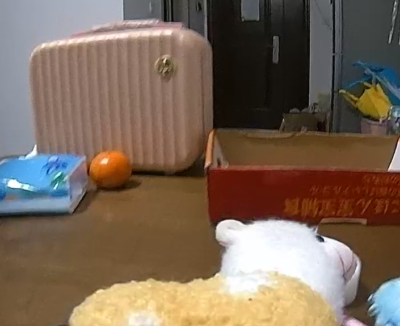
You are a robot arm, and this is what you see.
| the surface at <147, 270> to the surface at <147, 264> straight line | 11 mm. |
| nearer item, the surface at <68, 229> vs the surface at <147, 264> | The surface at <147, 264>. |
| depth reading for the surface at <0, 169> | 548 mm. |
